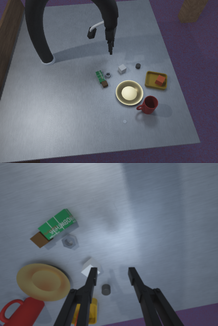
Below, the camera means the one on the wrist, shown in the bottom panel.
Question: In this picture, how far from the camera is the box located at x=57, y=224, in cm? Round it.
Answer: 21 cm

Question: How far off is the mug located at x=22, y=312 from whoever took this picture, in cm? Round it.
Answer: 28 cm

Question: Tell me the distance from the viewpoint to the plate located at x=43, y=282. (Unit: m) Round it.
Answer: 0.30 m

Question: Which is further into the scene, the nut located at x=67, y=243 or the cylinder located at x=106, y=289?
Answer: the cylinder

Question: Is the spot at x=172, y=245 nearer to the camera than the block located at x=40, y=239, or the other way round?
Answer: the block located at x=40, y=239

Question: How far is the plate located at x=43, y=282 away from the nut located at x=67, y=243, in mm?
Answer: 171 mm

